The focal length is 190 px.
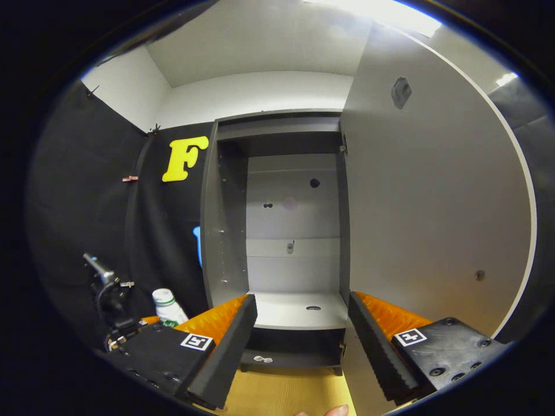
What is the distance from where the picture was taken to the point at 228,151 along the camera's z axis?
1.724 feet

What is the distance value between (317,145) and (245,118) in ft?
0.806

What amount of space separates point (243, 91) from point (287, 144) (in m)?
0.828

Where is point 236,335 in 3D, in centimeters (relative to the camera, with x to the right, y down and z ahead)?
(-2.8, 8.8, 8.7)

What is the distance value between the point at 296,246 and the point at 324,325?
1.135 feet

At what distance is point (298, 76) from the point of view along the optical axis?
102.8cm

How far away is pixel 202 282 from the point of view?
2.471 feet

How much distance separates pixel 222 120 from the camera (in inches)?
17.11

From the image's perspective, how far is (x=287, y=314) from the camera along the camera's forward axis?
44.9 centimetres

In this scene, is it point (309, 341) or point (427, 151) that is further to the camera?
point (309, 341)

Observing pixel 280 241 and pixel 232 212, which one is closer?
pixel 232 212

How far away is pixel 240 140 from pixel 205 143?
0.486 m

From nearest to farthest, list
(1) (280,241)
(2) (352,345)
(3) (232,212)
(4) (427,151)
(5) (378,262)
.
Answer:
(4) (427,151)
(5) (378,262)
(2) (352,345)
(3) (232,212)
(1) (280,241)

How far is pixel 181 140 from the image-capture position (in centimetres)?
83.6

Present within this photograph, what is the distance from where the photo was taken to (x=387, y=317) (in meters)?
0.081

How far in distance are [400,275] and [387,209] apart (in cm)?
9.1

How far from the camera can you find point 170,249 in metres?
0.745

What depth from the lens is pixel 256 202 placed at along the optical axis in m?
0.700

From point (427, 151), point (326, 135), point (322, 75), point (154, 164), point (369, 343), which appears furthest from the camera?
point (322, 75)

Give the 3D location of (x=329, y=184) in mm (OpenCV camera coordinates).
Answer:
(195, -104, 675)

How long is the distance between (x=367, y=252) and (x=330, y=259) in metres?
0.408

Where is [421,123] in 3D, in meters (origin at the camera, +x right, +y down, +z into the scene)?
(0.117, -0.084, 0.105)
